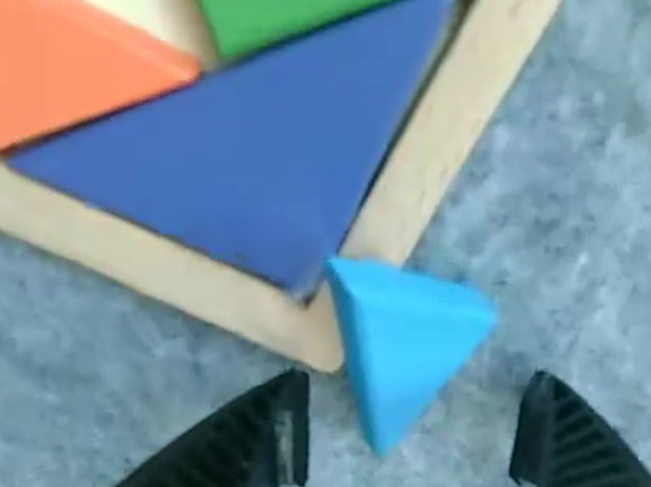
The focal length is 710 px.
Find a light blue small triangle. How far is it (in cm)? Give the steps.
Pixel: (411, 329)
Endpoints: (347, 359), (493, 327)
Size in pixels = √((493 − 347)² + (359 − 327)²) = 149 px
Real size ≈ 2.3 cm
Depth = focal length × real size ÷ size in pixels = 710 × 2.3 ÷ 149 = 11.0 cm
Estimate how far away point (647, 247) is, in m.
0.111
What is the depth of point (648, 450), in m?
0.128
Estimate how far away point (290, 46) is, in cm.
9.3
